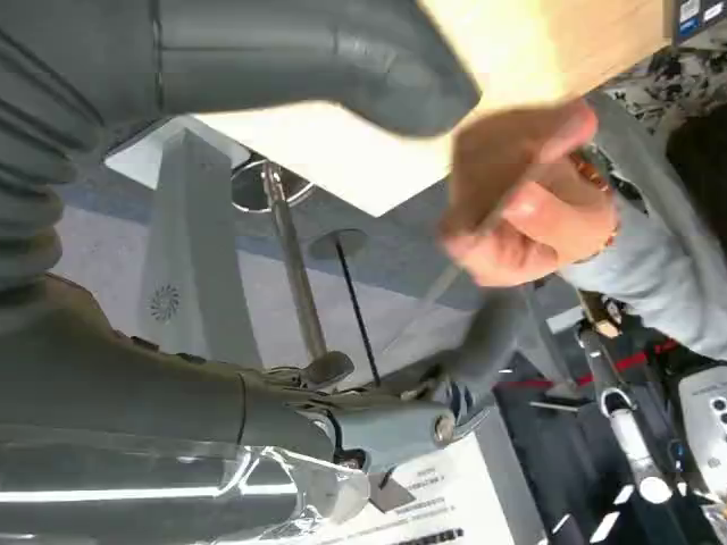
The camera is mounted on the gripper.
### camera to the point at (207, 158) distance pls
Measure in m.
1.46 meters

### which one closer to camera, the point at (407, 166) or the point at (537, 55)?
the point at (537, 55)

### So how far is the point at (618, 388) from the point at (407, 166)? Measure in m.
1.47 meters

